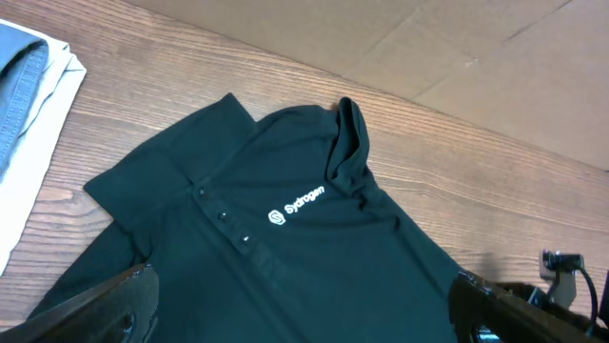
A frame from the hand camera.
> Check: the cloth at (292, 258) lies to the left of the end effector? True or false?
true
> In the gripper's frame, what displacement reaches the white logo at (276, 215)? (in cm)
3.8 left, 15.6 down, 26.7 forward
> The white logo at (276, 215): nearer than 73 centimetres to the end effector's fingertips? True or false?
true
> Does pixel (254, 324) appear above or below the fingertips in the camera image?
below
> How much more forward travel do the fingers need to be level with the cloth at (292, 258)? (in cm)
24.0
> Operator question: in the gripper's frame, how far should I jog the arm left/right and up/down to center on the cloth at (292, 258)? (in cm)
1.7 left, 20.5 down
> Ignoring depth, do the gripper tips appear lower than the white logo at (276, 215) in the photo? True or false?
true
